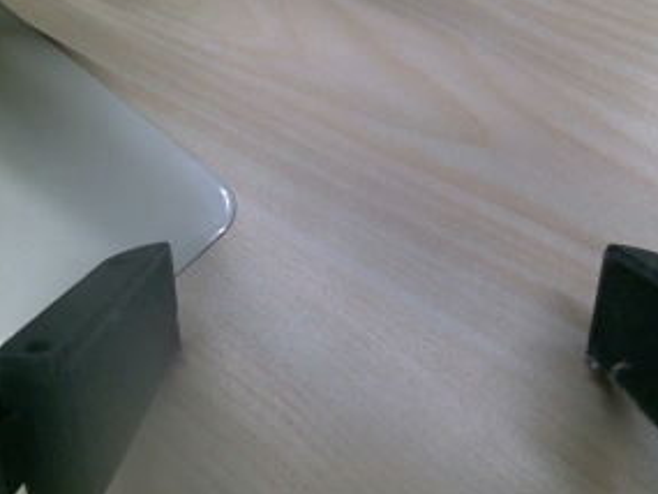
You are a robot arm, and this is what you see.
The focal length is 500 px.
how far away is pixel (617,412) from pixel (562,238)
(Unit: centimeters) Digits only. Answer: 3.8
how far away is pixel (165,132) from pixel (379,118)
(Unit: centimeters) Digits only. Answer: 5.5
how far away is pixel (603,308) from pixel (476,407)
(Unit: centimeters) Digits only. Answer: 3.0
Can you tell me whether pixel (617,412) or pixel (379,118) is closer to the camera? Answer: pixel (617,412)
